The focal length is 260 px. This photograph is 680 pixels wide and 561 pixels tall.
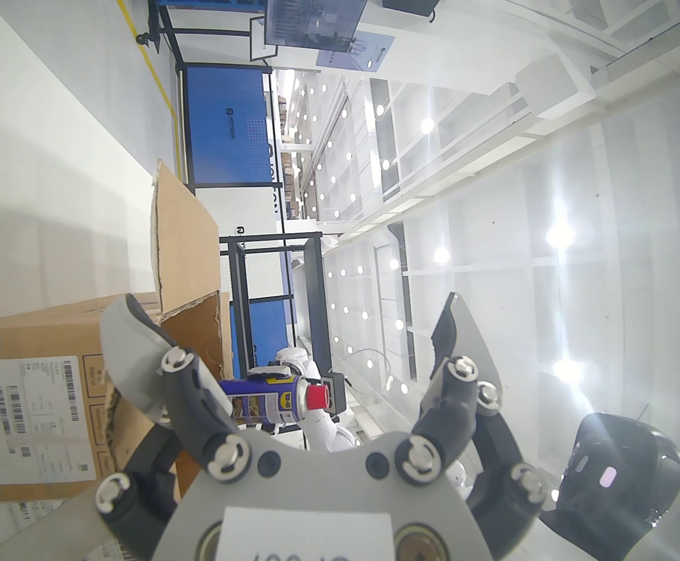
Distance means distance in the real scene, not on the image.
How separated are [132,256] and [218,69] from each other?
3.797m

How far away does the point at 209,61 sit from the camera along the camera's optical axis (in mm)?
2958

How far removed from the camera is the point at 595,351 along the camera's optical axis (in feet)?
6.138

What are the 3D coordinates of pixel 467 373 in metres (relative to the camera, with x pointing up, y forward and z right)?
(-0.028, 0.079, 0.045)

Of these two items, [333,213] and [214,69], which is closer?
[214,69]

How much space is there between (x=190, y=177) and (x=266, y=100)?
4.575 ft

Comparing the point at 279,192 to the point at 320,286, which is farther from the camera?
the point at 279,192

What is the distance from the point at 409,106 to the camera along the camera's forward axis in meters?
4.039

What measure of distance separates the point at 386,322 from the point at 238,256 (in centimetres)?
446.8

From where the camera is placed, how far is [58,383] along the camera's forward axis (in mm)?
163

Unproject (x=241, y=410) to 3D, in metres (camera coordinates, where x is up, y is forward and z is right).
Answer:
(-0.181, 0.362, -0.120)

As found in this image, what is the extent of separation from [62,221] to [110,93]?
75.65 inches

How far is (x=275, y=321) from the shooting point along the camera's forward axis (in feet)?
10.690

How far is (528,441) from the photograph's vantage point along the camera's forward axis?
8.013 feet

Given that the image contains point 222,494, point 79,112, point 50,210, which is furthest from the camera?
point 79,112

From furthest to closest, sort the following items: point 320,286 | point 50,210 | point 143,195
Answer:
1. point 320,286
2. point 143,195
3. point 50,210

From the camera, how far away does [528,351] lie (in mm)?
2479

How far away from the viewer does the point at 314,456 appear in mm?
62

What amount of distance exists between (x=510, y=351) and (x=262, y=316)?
112.72 inches

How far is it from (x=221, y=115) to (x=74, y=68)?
218.1cm

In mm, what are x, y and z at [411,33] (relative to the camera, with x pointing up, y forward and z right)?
(2904, 2738, 1001)

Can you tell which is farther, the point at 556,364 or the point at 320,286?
the point at 556,364

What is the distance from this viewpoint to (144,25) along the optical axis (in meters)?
1.894
